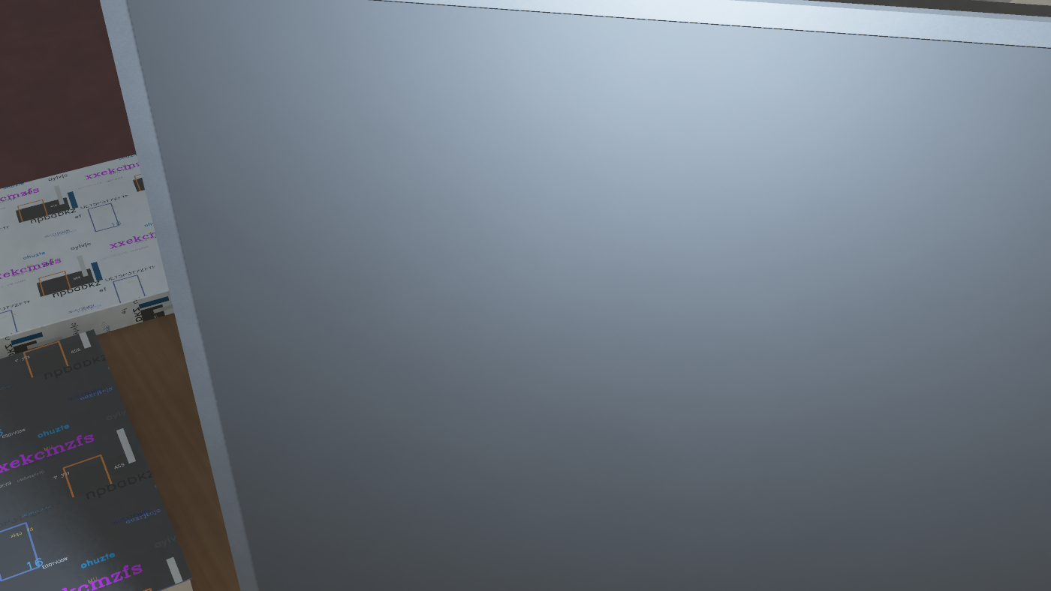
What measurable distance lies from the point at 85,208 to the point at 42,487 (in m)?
0.273

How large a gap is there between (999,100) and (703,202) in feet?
0.306

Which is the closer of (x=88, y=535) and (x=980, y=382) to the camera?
(x=980, y=382)

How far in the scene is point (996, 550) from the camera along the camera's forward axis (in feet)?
1.820

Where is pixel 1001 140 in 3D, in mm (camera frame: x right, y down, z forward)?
(138, -45, 431)

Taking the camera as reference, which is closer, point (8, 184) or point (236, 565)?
point (236, 565)

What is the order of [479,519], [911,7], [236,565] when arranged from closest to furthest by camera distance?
[911,7] → [479,519] → [236,565]

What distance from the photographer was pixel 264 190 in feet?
1.598

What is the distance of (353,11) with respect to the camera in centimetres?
43.5

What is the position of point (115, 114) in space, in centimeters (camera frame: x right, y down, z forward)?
(-61.3, -27.1, 222.7)

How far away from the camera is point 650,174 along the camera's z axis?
0.459m

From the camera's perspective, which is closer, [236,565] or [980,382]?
[980,382]

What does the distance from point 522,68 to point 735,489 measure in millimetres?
196

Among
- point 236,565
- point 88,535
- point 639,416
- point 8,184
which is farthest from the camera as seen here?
point 8,184

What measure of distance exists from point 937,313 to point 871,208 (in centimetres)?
4.9

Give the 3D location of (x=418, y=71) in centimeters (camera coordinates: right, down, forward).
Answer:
(-3.2, -6.7, 44.6)

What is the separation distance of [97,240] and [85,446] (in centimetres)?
20.7

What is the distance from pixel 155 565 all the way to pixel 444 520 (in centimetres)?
30.8

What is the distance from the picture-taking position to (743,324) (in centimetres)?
49.6

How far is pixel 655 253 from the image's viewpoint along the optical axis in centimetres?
48.1

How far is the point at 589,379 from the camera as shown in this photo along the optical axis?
525mm

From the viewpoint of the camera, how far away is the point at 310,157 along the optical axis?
47.5cm

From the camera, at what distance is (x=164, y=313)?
3.381ft
